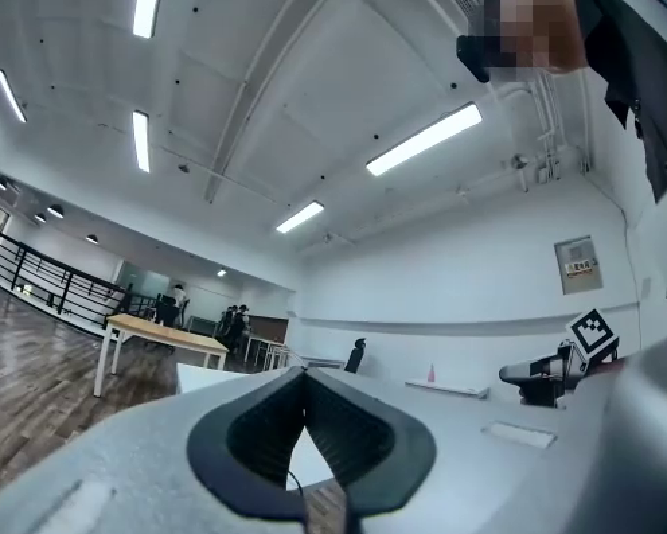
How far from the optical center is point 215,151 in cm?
249.7

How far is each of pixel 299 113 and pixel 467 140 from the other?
1.993 m

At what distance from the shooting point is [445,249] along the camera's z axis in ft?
8.867

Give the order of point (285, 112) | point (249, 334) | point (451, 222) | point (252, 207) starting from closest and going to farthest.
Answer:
point (285, 112) < point (451, 222) < point (252, 207) < point (249, 334)

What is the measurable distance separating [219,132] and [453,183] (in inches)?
135.49

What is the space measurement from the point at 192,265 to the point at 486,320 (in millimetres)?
5946

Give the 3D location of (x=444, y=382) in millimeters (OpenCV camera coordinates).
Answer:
(1383, 1379, 2170)

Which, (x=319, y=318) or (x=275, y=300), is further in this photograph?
(x=275, y=300)

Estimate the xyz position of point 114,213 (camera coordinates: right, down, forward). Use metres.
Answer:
(-4.105, -1.073, 2.463)

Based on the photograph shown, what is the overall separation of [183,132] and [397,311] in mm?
4389

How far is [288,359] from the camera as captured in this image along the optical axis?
14.007 feet

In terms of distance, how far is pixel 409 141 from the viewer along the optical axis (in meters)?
1.676

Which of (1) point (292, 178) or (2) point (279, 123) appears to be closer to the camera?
(2) point (279, 123)

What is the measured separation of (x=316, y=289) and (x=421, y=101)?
385.5 centimetres

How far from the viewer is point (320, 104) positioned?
1.959 meters

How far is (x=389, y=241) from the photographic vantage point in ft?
11.505

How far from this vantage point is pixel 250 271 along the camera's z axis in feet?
13.989

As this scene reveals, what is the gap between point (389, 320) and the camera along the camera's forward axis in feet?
9.884

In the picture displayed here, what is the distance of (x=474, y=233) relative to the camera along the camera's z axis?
2.453 m

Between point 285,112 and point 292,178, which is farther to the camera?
point 292,178

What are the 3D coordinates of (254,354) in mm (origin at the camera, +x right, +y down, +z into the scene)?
(-2179, 2516, 5184)

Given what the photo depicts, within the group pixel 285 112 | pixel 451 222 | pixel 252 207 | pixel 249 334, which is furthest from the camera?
pixel 249 334

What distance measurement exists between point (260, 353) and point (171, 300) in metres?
2.677
